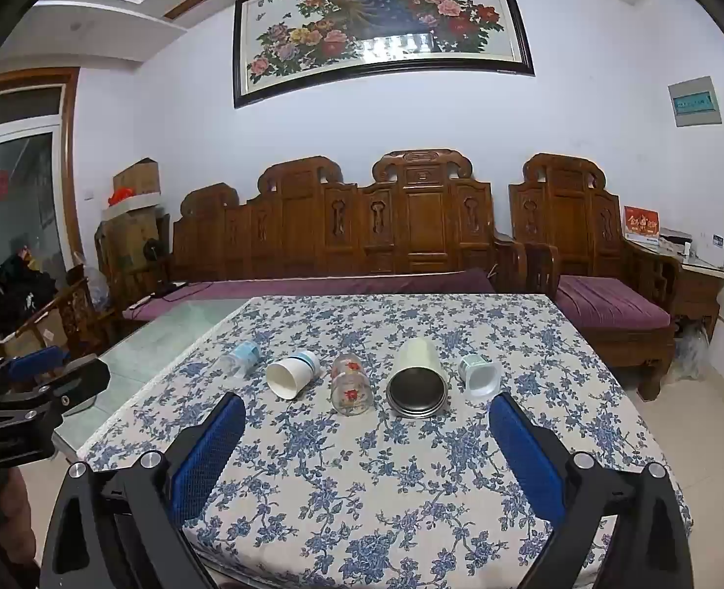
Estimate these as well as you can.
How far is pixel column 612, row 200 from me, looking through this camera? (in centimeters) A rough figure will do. 120 centimeters
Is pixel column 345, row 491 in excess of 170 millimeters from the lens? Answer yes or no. yes
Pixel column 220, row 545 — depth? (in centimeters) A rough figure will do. 23 centimeters
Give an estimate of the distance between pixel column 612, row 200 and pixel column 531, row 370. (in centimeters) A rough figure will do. 146 centimeters
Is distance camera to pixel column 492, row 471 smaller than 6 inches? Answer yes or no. no
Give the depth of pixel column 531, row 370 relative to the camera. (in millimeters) 493 millimeters
